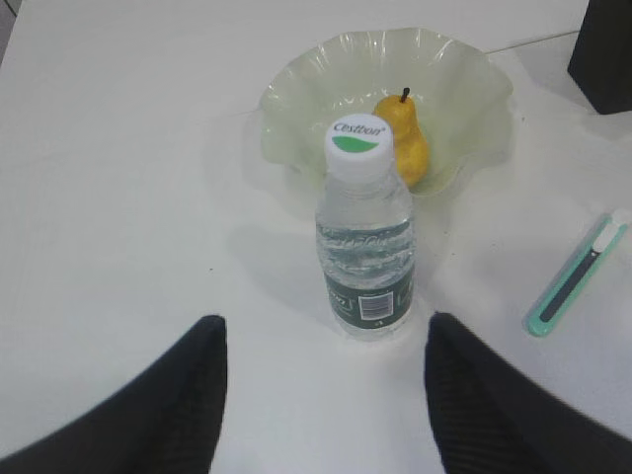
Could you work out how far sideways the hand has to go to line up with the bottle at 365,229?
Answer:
2.2 cm right
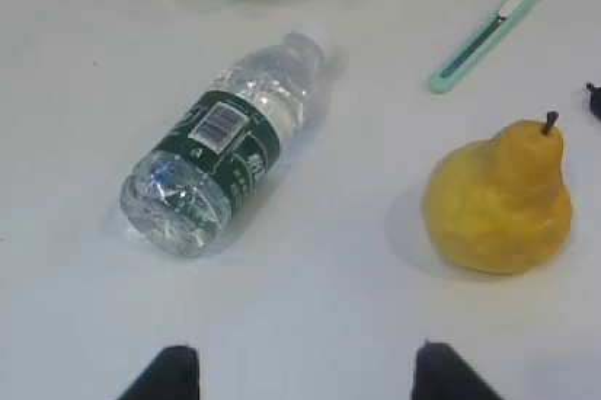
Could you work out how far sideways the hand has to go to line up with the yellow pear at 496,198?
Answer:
9.5 cm right
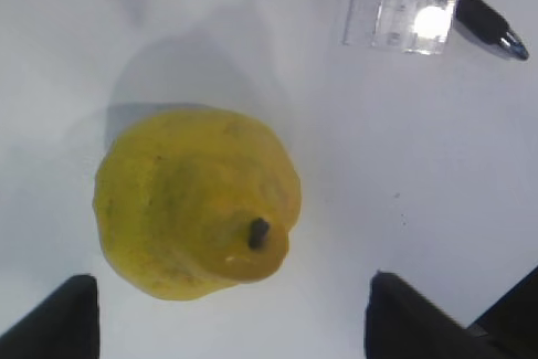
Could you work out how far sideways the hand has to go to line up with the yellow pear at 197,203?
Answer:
1.0 cm left
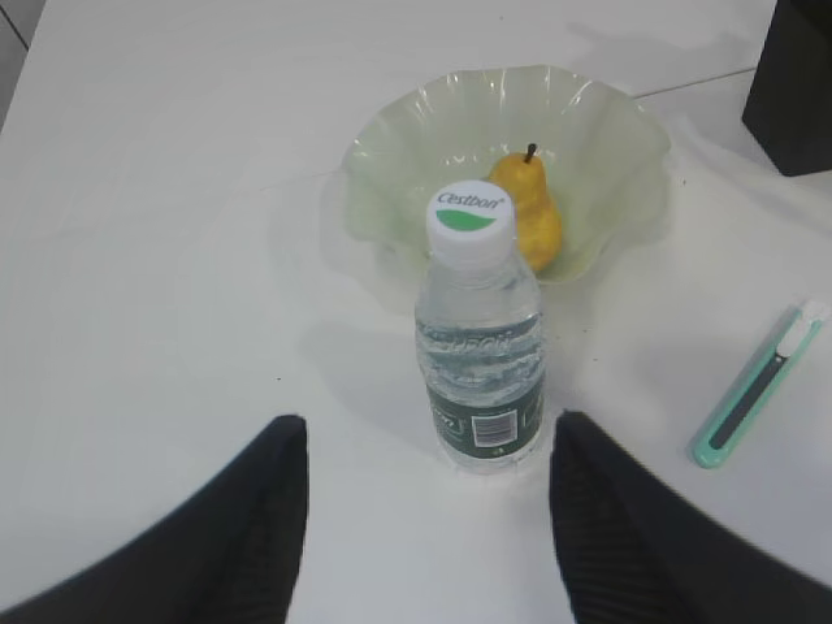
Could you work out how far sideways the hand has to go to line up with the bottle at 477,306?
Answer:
2.0 cm right
